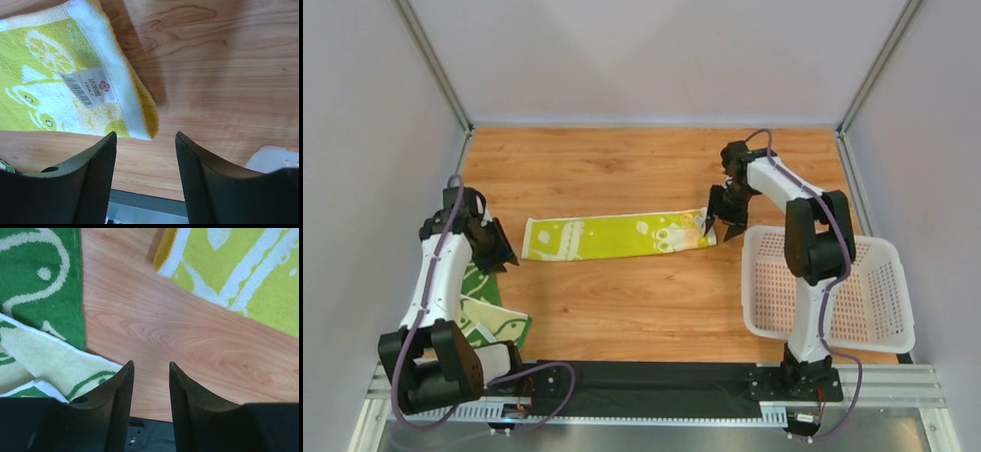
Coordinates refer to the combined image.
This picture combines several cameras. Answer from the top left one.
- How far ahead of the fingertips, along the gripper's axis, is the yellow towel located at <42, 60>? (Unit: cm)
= 3.8
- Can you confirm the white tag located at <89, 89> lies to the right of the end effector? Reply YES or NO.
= NO
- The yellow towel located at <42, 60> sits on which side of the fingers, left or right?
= left
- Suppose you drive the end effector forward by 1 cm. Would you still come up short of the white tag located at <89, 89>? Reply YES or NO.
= YES
